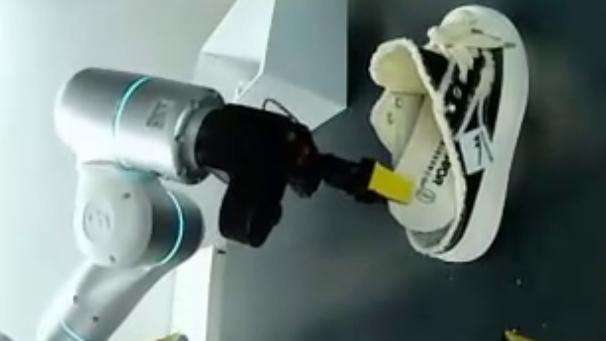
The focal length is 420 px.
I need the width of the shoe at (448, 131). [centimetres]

Approx. 13.1 centimetres

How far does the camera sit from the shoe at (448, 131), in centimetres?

Approx. 31.5 centimetres

